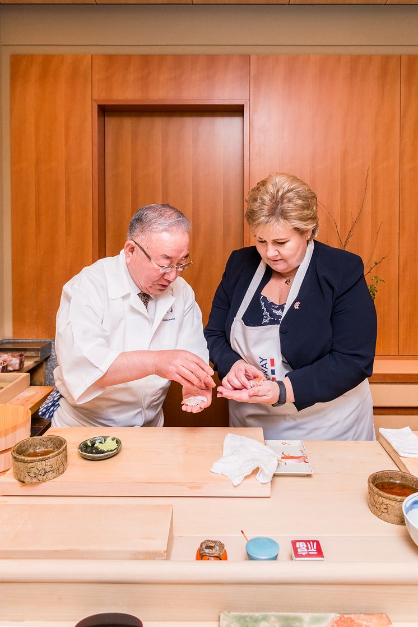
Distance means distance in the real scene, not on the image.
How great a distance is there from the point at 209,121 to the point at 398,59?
135 centimetres

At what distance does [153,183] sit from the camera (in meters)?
3.46

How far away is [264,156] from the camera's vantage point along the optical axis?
323 cm

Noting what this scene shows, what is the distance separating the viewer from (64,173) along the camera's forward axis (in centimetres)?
326

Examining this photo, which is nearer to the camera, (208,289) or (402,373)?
(402,373)

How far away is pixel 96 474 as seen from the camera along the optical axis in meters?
1.36

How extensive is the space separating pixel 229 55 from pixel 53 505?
9.97 feet

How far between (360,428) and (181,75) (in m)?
2.56

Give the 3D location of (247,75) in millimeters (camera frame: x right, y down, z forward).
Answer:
(265, -1618, 3172)

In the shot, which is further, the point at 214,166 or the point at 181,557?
the point at 214,166

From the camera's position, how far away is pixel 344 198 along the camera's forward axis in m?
3.26

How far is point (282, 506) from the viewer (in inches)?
49.7

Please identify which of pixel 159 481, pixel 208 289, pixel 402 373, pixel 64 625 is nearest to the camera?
pixel 64 625

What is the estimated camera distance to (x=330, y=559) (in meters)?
1.06

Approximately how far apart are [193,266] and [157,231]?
1807 millimetres

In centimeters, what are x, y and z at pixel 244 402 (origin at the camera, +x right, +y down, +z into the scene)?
(15, 38, 202)

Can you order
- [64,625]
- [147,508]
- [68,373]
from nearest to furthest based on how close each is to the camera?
1. [64,625]
2. [147,508]
3. [68,373]

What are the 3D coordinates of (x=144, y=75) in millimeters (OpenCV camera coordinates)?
(-442, -1623, 3182)

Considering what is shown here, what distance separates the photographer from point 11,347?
3125 millimetres

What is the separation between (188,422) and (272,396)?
6.46 feet

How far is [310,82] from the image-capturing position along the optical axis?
125 inches

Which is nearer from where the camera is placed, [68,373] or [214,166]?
[68,373]

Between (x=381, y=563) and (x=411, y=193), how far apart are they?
115 inches
